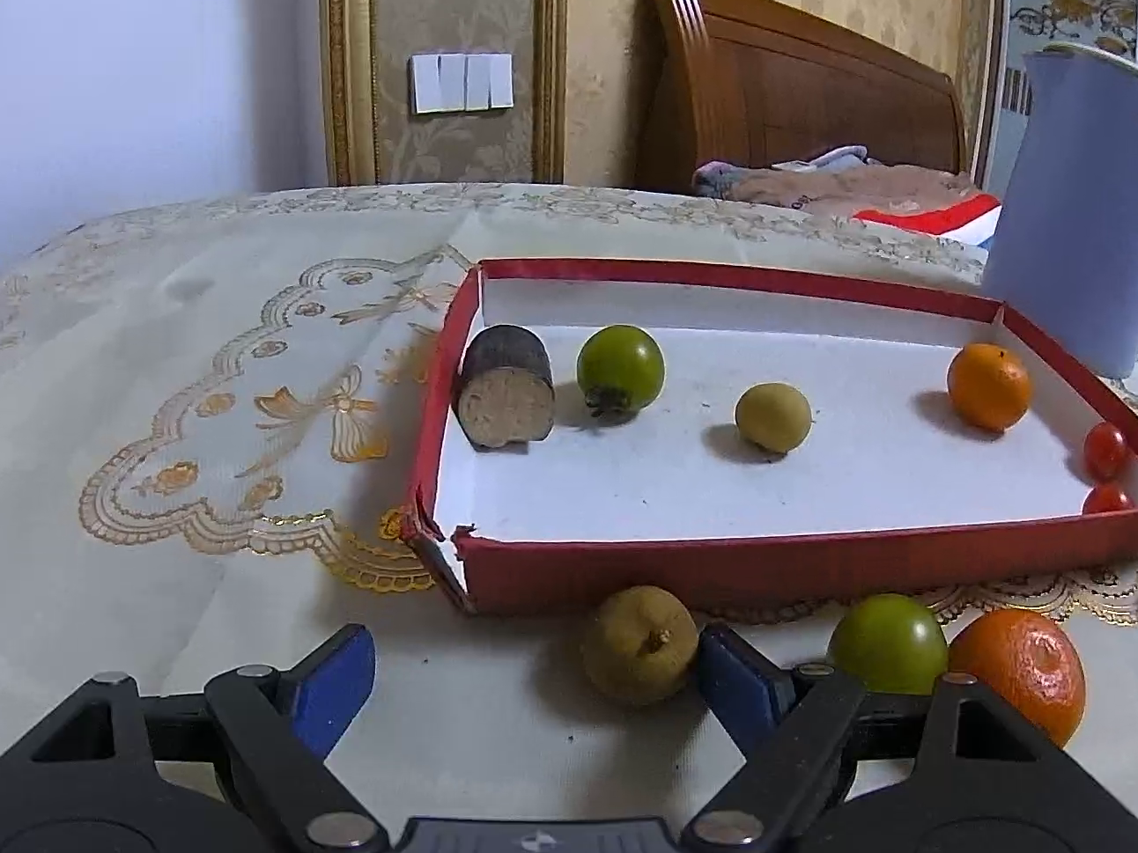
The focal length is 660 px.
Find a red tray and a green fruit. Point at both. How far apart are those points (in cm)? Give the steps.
Red tray: pixel (807, 567), depth ≈ 16.2 cm
Green fruit: pixel (621, 373), depth ≈ 24.1 cm
Difference across the image ≈ 7.3 cm
Depth difference = 24.1 − 16.2 = 7.9 cm
Straight-line distance = √(difference across the image² + depth difference²) = √(7.3² + 7.9²) = 10.8 cm
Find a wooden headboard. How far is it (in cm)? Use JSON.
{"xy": [790, 76], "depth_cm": 121.5}
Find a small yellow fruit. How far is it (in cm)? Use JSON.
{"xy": [773, 418], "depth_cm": 22.9}
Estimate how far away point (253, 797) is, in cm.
6.8
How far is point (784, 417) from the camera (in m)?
0.23
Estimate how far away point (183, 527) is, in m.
0.20
